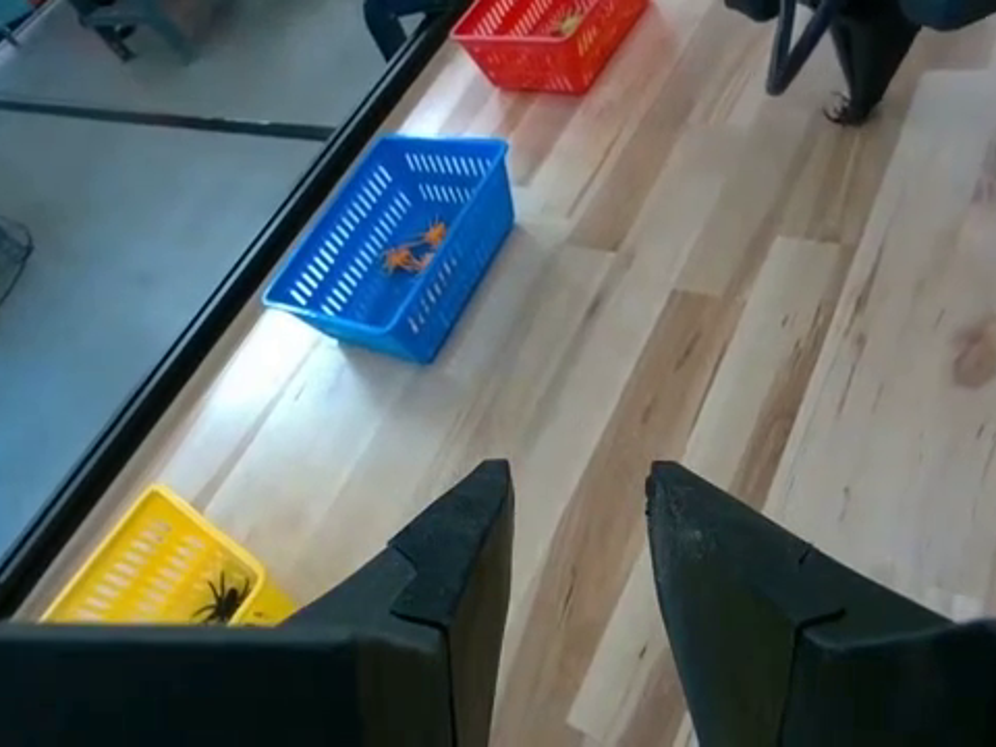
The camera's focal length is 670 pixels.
The separation between the fingertips and the yellow basket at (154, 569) measures 356 mm.
